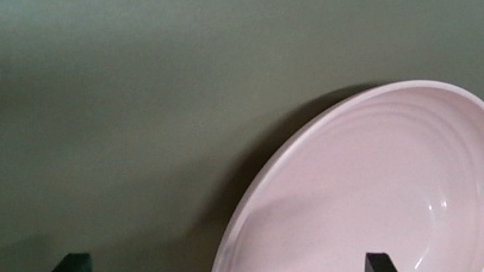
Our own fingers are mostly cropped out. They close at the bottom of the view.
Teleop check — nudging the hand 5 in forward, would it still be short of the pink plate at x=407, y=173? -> no
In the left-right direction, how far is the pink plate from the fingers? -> 3.5 in to the right
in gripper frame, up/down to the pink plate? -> 0.4 in up
